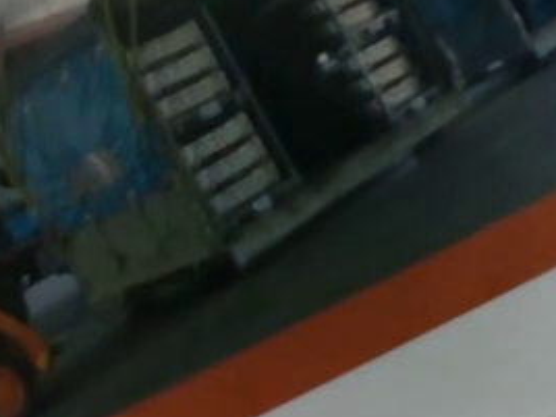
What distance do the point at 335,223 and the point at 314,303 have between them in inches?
0.43

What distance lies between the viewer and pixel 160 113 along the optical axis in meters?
0.166

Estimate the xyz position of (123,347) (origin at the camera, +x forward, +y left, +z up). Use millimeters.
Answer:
(167, 21, -19)

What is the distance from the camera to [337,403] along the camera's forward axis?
0.165 metres

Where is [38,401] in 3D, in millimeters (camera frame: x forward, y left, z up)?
(169, 32, -26)

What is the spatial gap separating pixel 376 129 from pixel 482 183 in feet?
0.051

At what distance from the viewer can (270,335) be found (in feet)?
0.542

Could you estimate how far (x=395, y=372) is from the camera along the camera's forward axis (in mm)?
165

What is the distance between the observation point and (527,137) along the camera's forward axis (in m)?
0.163

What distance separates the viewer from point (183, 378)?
6.56 inches

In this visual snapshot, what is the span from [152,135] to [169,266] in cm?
1.7

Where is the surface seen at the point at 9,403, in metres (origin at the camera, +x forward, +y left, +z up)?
(0.169, 0.036, -0.026)

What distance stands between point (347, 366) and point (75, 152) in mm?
45

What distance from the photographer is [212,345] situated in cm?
16.6

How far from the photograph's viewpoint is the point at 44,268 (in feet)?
0.551

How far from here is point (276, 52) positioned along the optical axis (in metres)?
0.164
